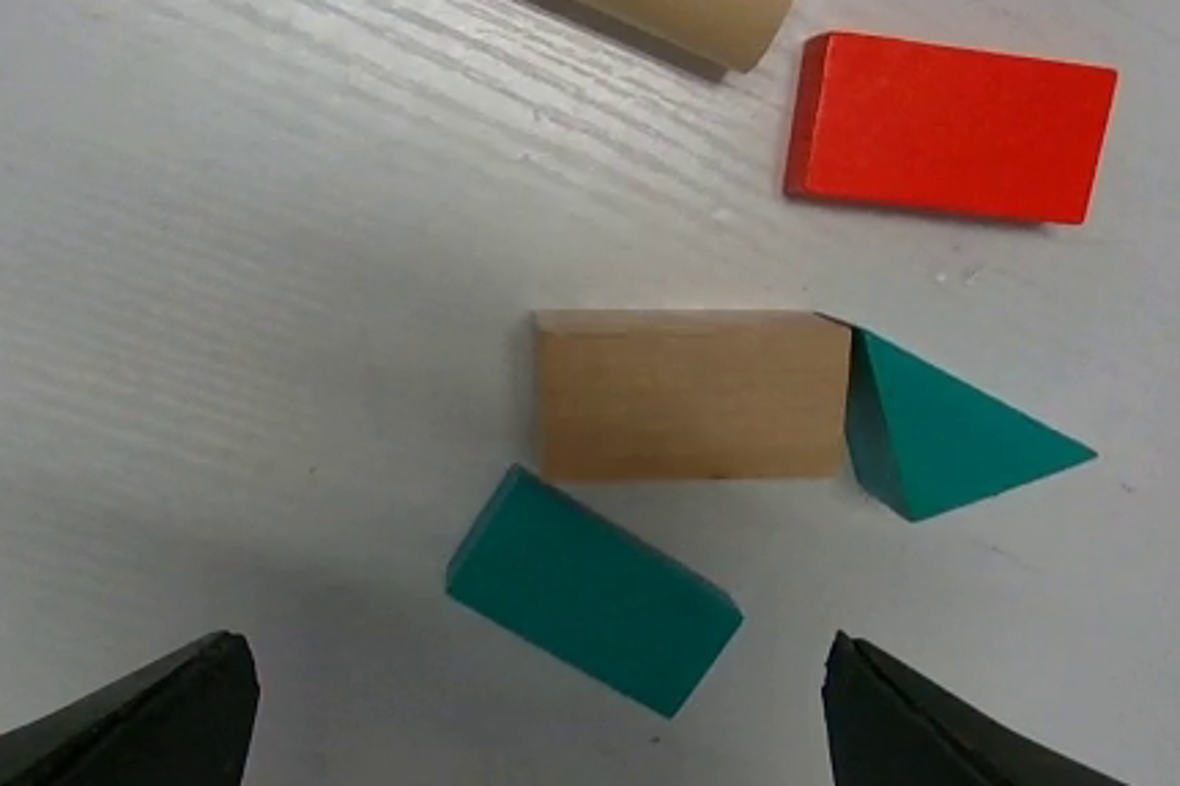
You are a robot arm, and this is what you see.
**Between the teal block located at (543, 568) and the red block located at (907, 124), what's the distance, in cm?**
Approx. 9.5 cm

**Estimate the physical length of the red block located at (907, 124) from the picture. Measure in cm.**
Approx. 5.1 cm

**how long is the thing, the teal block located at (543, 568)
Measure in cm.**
Approx. 5.1 cm

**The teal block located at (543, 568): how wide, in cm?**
Approx. 2.6 cm

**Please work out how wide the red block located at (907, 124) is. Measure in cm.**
Approx. 2.4 cm

